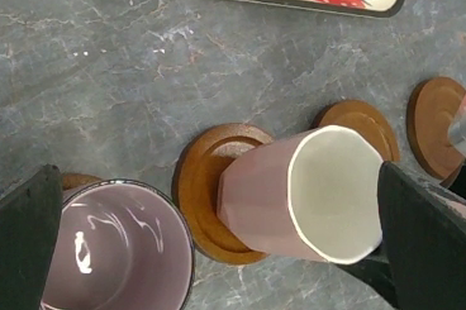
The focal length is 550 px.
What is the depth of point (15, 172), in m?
0.352
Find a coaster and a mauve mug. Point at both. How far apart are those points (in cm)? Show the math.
Coaster: at (224, 142), depth ≈ 42.7 cm
Mauve mug: at (269, 186), depth ≈ 34.0 cm
Offset across the image ≈ 3.5 cm
Depth offset = 42.7 − 34.0 = 8.7 cm
Distance = √(offset across the image² + depth offset²) = √(3.5² + 8.7²) = 9.4 cm
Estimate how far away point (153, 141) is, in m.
0.407
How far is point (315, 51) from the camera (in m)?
0.506
